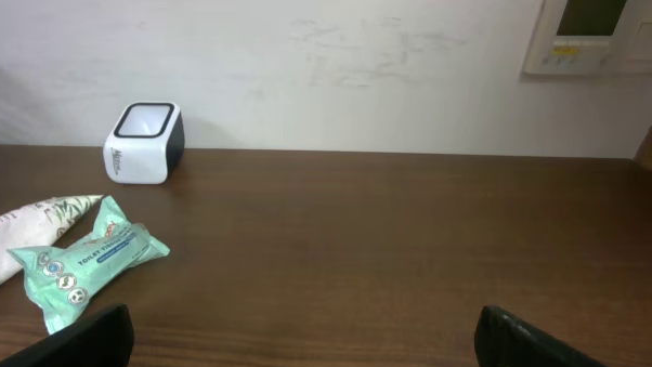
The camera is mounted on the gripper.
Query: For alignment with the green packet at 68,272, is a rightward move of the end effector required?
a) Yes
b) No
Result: b)
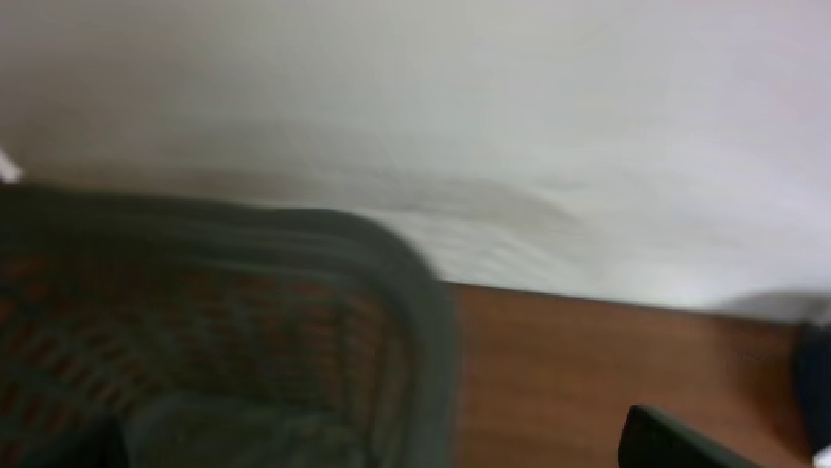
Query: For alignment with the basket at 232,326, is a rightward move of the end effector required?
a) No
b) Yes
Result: a)
